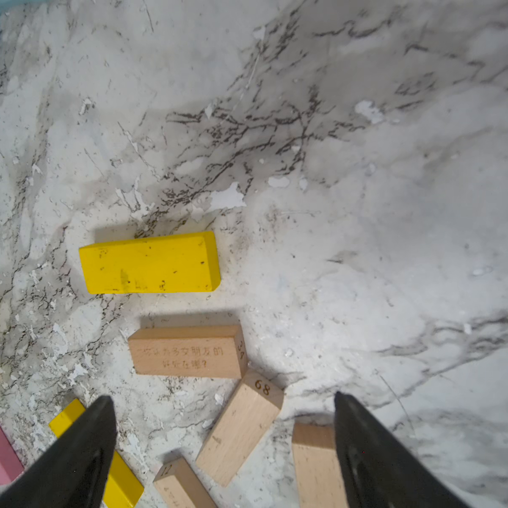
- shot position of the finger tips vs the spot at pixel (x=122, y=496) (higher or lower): higher
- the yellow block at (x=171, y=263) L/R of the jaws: left
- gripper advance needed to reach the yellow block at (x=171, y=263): 78 mm
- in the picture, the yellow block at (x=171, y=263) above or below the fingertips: above
